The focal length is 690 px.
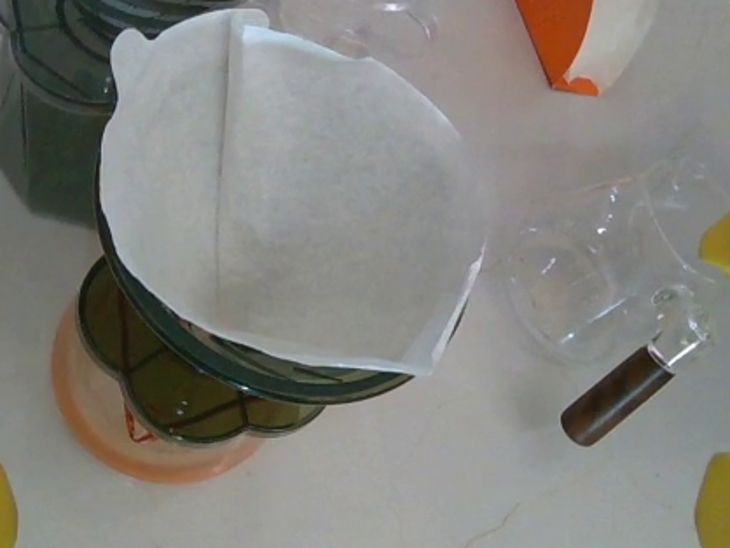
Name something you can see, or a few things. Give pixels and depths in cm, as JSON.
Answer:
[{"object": "dark dripper", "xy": [222, 372], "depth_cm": 15.3}, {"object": "dark wooden handle", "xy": [622, 395], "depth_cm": 33.6}, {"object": "white coffee filter", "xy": [282, 210], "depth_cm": 21.5}]

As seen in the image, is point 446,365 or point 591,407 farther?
point 446,365

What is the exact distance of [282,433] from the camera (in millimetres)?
231

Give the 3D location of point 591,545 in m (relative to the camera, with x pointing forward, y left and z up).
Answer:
(0.383, -0.122, -0.147)

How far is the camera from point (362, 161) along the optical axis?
205 millimetres

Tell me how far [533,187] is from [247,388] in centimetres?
36.2

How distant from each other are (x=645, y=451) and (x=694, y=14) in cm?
48.7

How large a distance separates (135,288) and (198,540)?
18.3cm

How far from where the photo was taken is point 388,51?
46.3cm

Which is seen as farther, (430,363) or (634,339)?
(634,339)

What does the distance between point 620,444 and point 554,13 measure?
0.317 meters

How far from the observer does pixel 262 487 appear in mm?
314

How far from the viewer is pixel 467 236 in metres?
0.189

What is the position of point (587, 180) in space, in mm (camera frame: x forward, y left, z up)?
(506, -163, 69)

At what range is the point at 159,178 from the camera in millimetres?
179

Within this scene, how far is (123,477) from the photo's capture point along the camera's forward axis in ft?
0.946

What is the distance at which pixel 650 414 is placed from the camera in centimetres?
44.2

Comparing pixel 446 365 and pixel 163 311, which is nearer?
pixel 163 311
